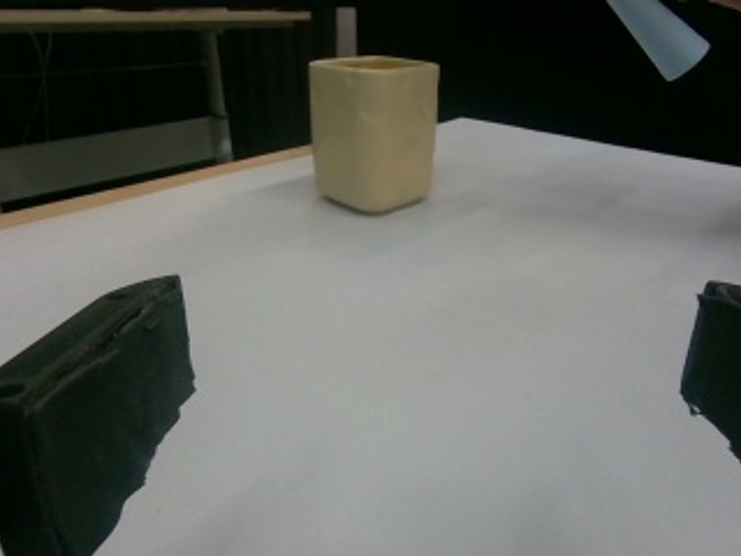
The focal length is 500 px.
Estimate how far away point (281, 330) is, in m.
0.265
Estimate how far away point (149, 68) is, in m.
1.722
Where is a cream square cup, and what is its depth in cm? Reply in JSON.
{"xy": [373, 91], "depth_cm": 35.9}
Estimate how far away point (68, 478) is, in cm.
6.0
